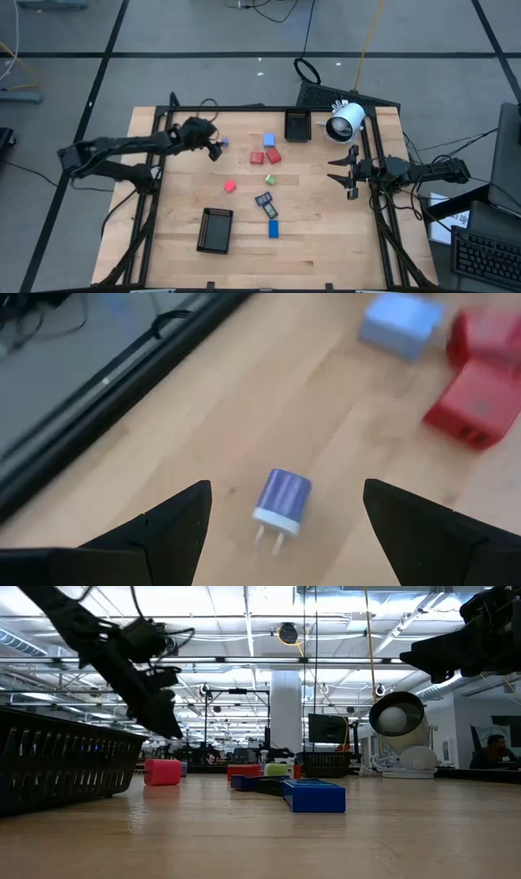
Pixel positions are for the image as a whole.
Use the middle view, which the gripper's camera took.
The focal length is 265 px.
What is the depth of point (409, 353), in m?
0.227
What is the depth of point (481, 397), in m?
0.179
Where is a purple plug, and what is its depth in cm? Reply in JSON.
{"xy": [284, 502], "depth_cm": 16.0}
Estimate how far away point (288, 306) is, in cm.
27.8
